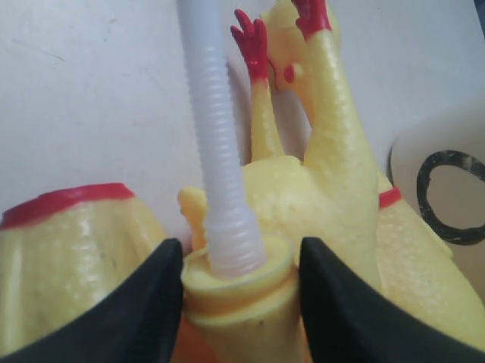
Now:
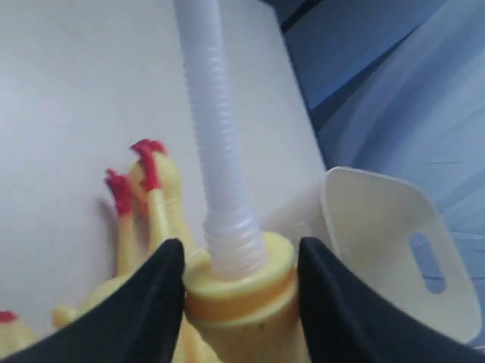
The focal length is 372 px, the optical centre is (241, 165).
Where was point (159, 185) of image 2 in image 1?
[329, 27]
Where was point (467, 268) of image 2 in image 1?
out of view
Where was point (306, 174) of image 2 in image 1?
[468, 67]
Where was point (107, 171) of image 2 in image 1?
[237, 13]
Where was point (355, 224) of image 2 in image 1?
out of view
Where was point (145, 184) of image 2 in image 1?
[307, 23]
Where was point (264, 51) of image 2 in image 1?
out of view
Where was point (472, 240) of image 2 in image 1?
out of view
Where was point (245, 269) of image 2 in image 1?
moved
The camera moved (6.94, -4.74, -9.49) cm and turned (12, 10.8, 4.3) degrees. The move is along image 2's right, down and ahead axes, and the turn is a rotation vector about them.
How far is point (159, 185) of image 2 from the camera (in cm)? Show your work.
In image 1: (329, 27)
Lens distortion: small
With the camera's turn undone = (329, 27) rotated by (-12, -10.8, -4.3) degrees = (248, 109)
Shift in x = 248 - 159 = 89 px
Pixels from centre = 248 - 241 = 7 px
Depth = (focal length · move right - pixels from centre · move ahead) / shift = (372 · 6.94 - 7 · (-9.49)) / 89 = (2581.68 - (-66.43)) / 89 = 2648.11 / 89 = 29.8 cm
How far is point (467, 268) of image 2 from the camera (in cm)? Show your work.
In image 1: out of view, so can't triangulate
Depth ≈ 59.3 cm
